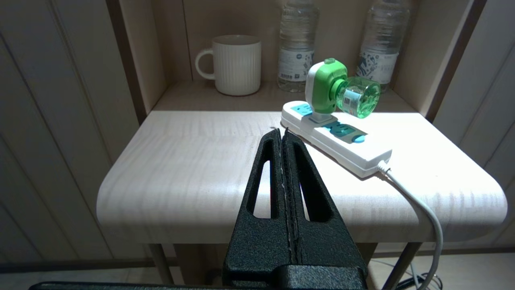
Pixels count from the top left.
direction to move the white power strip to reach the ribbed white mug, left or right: left
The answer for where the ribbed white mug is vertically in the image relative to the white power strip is up.
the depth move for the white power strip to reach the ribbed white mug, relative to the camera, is farther
